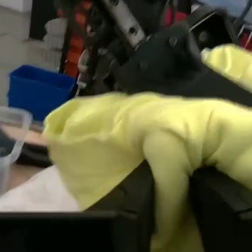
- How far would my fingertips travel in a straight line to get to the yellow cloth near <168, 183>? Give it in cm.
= 2.6
